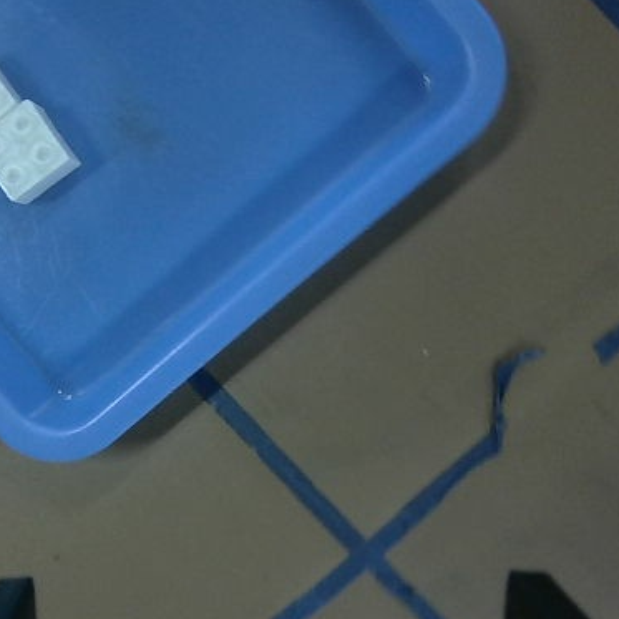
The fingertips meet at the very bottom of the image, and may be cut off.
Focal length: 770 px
**vertical offset of the block near (24, 148) from the tool axis in the gripper frame?
Options: up by 11.4 centimetres | down by 11.4 centimetres**
up by 11.4 centimetres

**Left or right of the claw is the block near (24, 148)?
Options: left | right**
left

**30 centimetres forward along the gripper axis — would that still leave it short of the block near (24, 148)?
Options: No | Yes**
No

